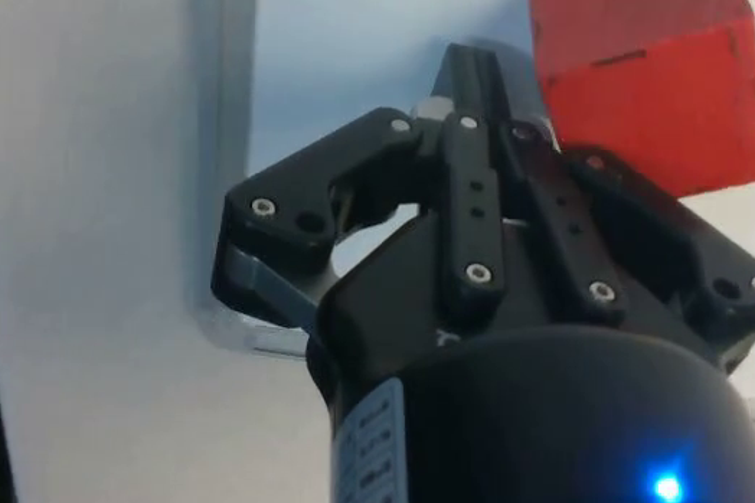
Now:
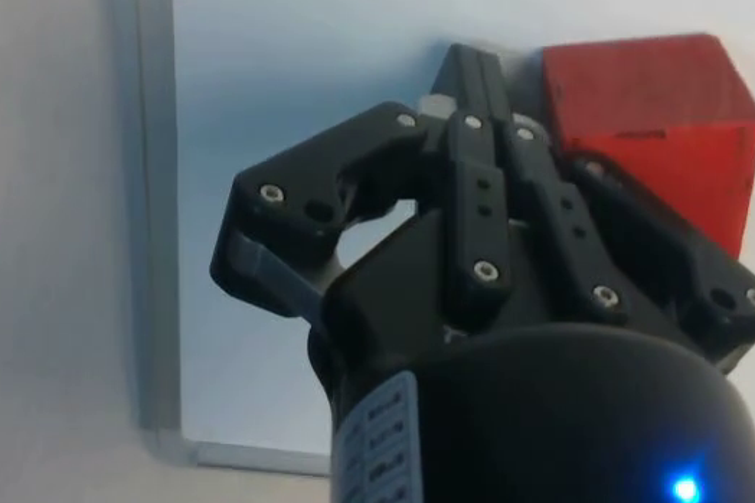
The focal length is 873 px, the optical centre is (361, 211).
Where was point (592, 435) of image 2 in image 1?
on the gripper
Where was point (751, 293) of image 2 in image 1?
moved
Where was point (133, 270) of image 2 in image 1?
[195, 130]
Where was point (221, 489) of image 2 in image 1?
[273, 380]
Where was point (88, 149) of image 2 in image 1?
out of view
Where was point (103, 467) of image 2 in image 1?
[151, 352]
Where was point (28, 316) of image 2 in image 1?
[78, 180]
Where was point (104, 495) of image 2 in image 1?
[151, 382]
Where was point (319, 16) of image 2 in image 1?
out of view
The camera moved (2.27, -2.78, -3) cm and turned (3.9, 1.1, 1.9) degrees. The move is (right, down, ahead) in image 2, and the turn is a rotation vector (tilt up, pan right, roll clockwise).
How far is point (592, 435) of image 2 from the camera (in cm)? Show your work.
Match in image 1: it moves with the camera, so can't triangulate
Depth: about 10.8 cm
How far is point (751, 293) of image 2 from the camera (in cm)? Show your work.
Match in image 1: it moved, so can't triangulate
Depth: about 17.0 cm
